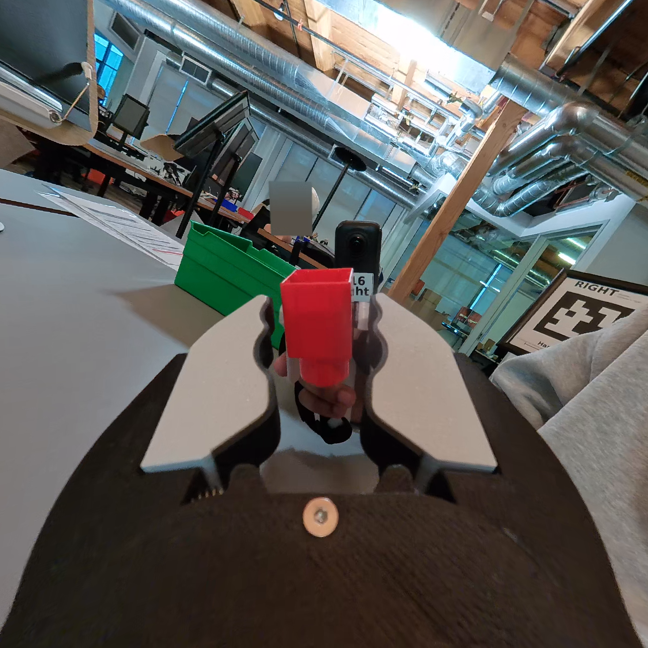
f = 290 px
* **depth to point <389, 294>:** 298.4 centimeters
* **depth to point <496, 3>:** 237.7 centimeters
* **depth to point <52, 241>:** 37.2 centimeters
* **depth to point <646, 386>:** 26.0 centimeters
